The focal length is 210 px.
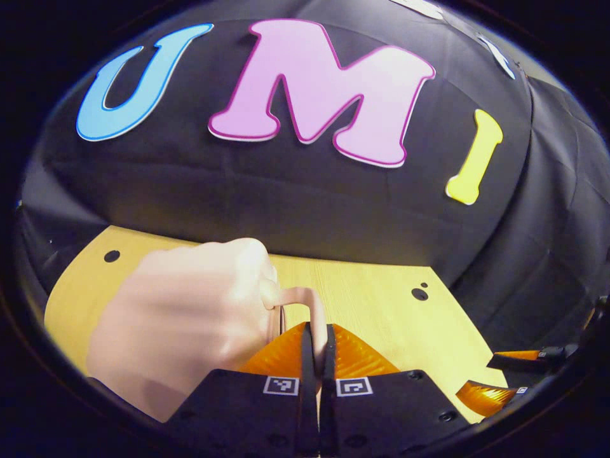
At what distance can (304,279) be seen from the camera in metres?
0.528

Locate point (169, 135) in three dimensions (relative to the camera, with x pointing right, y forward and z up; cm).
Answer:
(-26.6, 29.1, 20.2)

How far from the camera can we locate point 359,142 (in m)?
0.346

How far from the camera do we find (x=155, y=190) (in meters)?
0.366

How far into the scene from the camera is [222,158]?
1.128ft

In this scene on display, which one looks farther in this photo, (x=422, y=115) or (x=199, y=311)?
(x=422, y=115)

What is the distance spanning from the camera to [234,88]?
0.848 ft

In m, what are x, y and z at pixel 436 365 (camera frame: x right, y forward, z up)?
(0.300, 0.301, -0.369)

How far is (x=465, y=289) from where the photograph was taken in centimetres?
67.1

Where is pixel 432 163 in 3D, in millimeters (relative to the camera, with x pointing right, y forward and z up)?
(283, 378, 173)

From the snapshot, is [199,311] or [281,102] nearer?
[199,311]

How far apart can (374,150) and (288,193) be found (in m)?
0.197

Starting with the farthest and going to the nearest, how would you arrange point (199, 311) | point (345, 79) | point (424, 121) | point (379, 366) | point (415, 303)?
point (415, 303)
point (424, 121)
point (345, 79)
point (199, 311)
point (379, 366)

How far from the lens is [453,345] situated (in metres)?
0.350

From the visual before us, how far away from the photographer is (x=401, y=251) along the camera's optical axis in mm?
561

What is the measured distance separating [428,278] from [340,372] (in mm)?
674

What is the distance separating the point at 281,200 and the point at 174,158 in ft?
0.823

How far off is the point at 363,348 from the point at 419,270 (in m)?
0.653

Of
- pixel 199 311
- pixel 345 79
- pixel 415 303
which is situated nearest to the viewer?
pixel 199 311

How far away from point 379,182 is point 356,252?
0.782 ft

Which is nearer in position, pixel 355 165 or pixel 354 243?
pixel 355 165

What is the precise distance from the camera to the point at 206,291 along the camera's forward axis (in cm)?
13.5

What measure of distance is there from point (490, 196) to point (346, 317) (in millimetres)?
618
